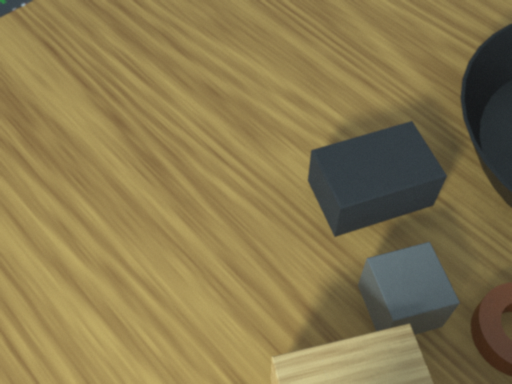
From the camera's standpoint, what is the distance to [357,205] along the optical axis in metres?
0.415

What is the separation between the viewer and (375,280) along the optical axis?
14.98 inches

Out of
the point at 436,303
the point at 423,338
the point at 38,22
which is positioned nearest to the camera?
the point at 436,303

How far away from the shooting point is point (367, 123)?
0.506 m

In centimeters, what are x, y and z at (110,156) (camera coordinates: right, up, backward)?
(-12.1, 2.9, -49.0)

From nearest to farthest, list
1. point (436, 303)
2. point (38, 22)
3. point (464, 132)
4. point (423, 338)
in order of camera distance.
point (436, 303), point (423, 338), point (464, 132), point (38, 22)

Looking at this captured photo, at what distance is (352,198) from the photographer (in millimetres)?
414

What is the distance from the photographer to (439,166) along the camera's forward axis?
0.428m

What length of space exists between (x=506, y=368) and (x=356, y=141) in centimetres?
18.4

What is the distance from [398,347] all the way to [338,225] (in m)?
0.116

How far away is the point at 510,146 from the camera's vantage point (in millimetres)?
486

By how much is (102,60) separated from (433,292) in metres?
0.361

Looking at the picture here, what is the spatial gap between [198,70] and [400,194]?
0.226 m

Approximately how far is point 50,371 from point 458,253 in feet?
0.981

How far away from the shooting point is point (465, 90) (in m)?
0.466

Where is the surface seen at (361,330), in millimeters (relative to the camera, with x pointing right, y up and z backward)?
(72, -95, -407)

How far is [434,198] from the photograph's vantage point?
448mm

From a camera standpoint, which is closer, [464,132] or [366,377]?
[366,377]

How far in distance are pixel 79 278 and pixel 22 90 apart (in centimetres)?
20.0

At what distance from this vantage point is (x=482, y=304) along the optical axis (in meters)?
0.396

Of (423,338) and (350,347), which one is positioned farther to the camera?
(423,338)

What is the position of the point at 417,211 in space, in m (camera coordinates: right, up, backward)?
(0.125, -0.015, -0.458)

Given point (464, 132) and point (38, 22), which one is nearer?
point (464, 132)
